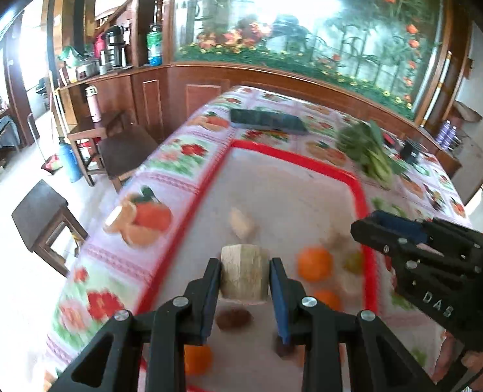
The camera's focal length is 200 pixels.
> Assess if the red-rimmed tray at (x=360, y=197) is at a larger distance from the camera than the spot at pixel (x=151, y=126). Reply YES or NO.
NO.
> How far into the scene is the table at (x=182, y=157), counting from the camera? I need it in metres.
0.277 metres.
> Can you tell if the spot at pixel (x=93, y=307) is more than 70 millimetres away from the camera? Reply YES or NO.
YES.
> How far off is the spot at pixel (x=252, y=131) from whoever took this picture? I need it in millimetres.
370 millimetres.
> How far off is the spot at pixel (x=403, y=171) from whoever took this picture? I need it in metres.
0.362 metres.
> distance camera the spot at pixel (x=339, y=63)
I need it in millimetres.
931 millimetres.
